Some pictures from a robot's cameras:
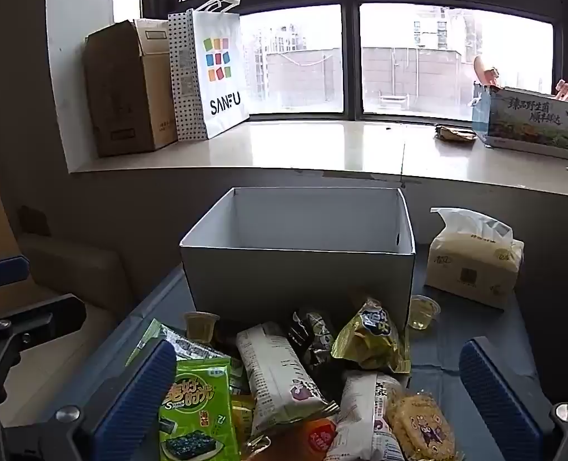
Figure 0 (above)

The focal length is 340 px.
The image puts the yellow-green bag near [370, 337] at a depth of 12.8 in.
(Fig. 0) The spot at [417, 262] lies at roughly 21.6 in from the camera.
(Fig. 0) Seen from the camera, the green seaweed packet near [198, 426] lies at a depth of 10.4 in.
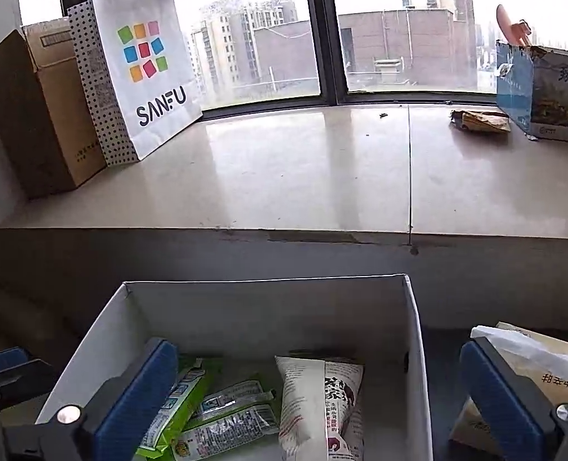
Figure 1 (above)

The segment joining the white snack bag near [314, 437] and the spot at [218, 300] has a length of 6.1 in.
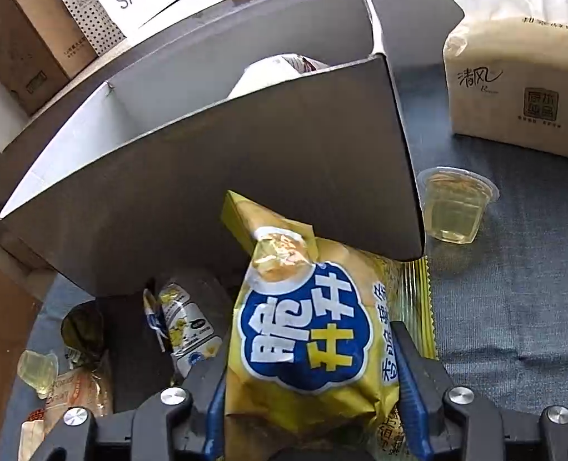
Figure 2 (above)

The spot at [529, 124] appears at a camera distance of 6.8 in.
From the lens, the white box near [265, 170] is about 5.5 in away.
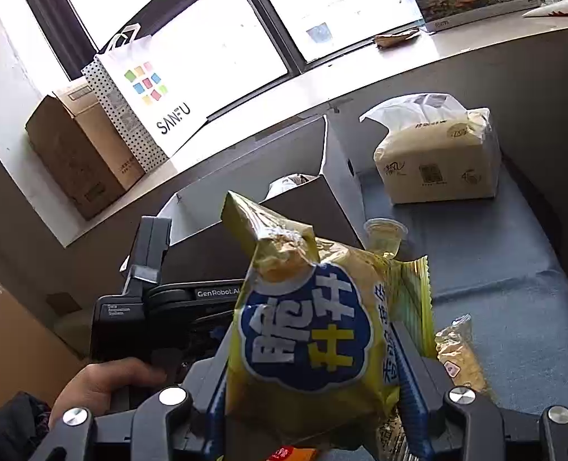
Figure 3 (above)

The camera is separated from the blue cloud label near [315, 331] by 3.3 in.
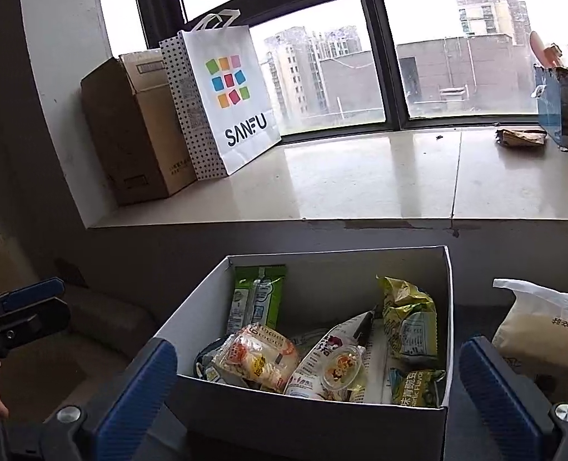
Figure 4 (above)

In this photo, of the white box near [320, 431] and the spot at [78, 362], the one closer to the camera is the white box near [320, 431].
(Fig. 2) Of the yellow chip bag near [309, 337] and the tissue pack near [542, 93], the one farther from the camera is the tissue pack.
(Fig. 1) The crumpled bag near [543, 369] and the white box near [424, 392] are 4.3 in apart.
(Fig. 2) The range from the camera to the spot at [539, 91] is 6.0 in.
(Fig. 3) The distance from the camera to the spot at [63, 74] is 42.2 in.
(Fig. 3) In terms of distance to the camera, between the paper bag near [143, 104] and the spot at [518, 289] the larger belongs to the paper bag near [143, 104].
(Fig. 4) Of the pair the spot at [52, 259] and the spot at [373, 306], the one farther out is the spot at [52, 259].
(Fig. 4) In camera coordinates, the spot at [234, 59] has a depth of 35.0 in.
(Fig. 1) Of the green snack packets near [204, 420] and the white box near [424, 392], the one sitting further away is the green snack packets.
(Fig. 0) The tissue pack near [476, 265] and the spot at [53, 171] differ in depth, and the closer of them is the tissue pack near [476, 265].
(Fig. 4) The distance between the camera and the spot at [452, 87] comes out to 30.6 in.
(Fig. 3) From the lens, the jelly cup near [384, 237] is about 13.5 in away.
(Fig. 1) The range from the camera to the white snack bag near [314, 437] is 8.6 in.
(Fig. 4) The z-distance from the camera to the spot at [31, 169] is 35.7 in.
